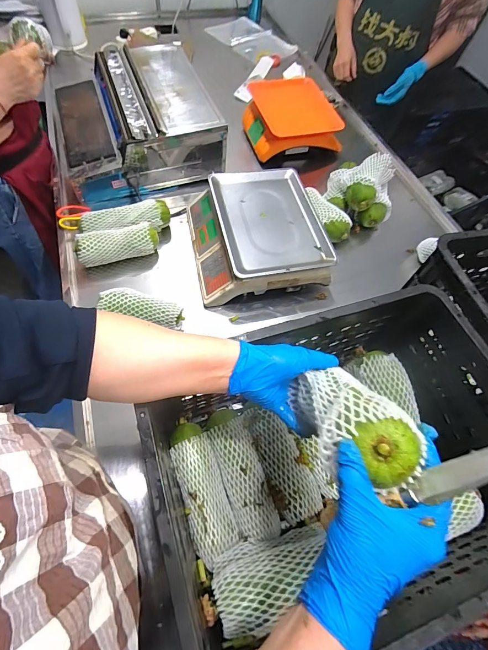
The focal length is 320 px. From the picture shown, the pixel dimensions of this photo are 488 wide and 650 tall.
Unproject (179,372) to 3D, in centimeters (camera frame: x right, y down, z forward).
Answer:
(-7.3, 5.1, 35.9)

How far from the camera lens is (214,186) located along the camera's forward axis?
2.715 feet

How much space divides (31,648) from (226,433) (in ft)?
1.266

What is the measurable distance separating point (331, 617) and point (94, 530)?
0.693ft

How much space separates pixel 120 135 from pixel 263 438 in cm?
89.2

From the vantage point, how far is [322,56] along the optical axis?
186.5 centimetres

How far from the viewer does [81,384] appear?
0.337 metres

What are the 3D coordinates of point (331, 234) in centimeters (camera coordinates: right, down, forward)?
(22.9, -24.5, 87.3)

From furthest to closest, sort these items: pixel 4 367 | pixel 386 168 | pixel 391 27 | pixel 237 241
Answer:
1. pixel 391 27
2. pixel 386 168
3. pixel 237 241
4. pixel 4 367

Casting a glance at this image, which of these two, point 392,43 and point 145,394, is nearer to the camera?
point 145,394

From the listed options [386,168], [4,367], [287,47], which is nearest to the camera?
[4,367]

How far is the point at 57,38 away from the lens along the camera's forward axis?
1213mm

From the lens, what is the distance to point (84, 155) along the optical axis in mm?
851

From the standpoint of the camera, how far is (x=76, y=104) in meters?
0.934

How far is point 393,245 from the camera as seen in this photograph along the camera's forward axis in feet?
3.767

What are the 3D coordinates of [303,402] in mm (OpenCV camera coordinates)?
(71, 93, 404)

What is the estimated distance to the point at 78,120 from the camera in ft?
2.946

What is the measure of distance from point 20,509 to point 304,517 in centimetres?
45.1

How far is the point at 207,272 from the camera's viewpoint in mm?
794

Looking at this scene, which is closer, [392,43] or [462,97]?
[392,43]

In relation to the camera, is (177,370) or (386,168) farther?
(386,168)

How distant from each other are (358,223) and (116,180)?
0.703 metres

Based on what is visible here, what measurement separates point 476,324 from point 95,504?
57.7 cm
